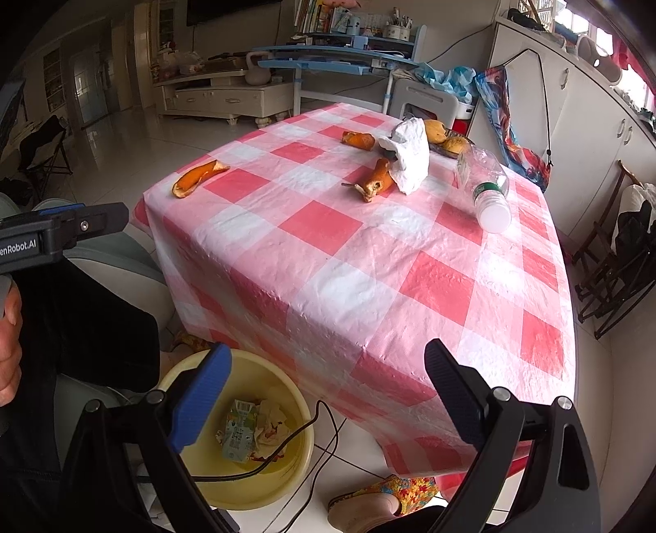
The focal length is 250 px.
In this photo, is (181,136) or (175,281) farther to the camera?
(181,136)

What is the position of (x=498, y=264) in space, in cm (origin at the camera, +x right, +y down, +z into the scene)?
(16.8, -1.0, 20.9)

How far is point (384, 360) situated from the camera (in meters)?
0.146

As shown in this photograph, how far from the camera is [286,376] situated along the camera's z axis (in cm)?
29.1

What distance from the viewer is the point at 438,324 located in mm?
162

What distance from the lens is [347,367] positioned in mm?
174

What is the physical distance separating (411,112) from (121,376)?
1.437 m

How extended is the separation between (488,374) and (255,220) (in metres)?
0.222

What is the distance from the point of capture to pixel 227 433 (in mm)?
386

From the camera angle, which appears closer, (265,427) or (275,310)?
(275,310)

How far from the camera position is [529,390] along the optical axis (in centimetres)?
12.6

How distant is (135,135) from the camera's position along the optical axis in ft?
5.078

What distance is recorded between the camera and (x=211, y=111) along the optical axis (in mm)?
1454

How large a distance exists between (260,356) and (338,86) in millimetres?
1607

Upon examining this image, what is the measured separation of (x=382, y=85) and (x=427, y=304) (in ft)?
4.895

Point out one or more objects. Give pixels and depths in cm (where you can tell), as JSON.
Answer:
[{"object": "yellow bin", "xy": [295, 410]}, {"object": "empty plastic bottle", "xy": [486, 187], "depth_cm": 22.3}, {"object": "pink checked tablecloth", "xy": [369, 254], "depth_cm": 19.9}, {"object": "white plastic bag", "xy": [408, 156], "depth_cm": 25.7}, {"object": "orange peel", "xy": [199, 178], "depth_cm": 23.2}, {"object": "black cable", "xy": [276, 452]}]

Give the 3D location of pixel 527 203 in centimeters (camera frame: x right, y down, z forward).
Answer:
(33.3, -11.9, 31.1)

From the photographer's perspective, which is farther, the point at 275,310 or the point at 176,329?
the point at 176,329
